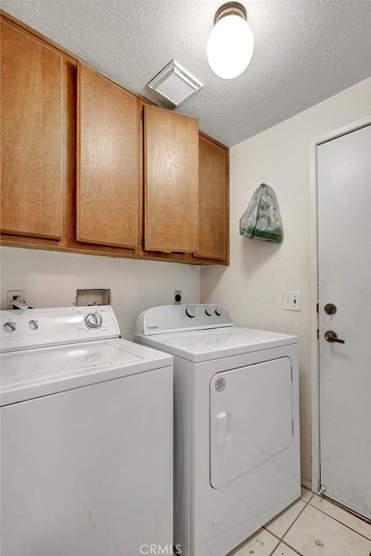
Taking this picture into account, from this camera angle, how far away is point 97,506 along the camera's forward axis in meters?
0.91

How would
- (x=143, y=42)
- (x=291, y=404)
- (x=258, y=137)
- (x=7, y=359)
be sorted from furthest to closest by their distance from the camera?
(x=258, y=137)
(x=291, y=404)
(x=143, y=42)
(x=7, y=359)

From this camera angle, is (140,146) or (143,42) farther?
(140,146)

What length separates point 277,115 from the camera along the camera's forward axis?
6.07 feet

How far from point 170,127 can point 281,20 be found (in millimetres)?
759

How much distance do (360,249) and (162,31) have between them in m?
1.48

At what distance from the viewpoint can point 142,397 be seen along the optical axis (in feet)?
3.37

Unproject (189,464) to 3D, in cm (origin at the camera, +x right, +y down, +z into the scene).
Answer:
(2, 80, 118)

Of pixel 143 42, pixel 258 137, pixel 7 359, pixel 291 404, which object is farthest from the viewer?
pixel 258 137

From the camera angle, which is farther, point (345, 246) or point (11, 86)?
point (345, 246)

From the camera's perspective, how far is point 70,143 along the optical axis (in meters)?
1.37

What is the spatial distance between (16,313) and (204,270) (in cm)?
152

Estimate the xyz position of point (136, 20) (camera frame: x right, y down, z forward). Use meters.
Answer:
(-0.22, -1.14, 1.20)

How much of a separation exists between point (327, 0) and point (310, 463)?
7.75 ft

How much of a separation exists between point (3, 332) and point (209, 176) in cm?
169

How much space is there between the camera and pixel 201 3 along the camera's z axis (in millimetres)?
1127

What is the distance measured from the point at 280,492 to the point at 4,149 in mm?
2172

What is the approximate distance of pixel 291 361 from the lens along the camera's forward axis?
5.20 ft

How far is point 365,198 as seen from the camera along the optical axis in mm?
1503

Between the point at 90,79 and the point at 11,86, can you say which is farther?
the point at 90,79

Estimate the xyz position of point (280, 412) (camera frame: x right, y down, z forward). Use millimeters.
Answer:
(522, 737, 1493)

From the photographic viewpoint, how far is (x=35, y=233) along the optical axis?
4.08 feet

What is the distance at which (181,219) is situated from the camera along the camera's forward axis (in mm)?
1760
